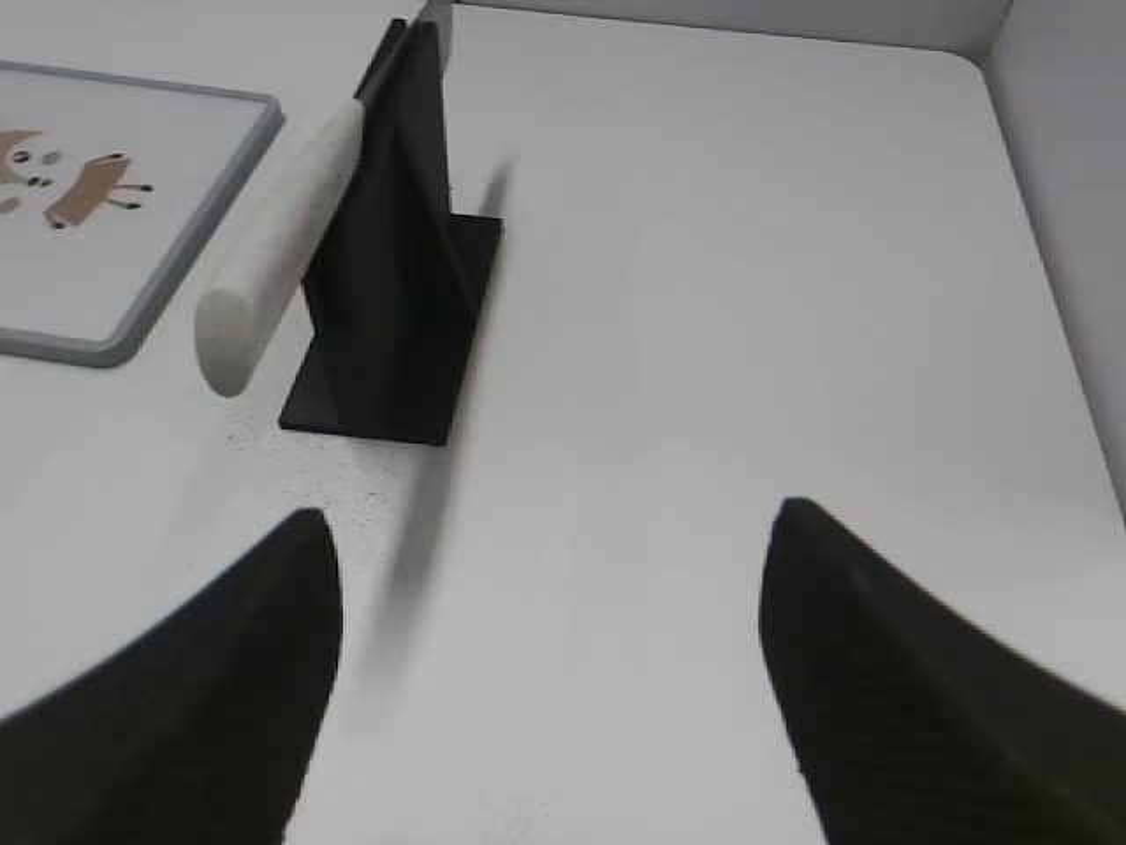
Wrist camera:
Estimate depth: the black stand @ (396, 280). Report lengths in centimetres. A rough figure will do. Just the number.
38
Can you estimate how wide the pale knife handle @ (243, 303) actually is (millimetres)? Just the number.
21
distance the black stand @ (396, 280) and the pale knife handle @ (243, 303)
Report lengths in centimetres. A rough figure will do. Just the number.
14
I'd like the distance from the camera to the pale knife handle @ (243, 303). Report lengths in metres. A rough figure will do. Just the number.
0.25
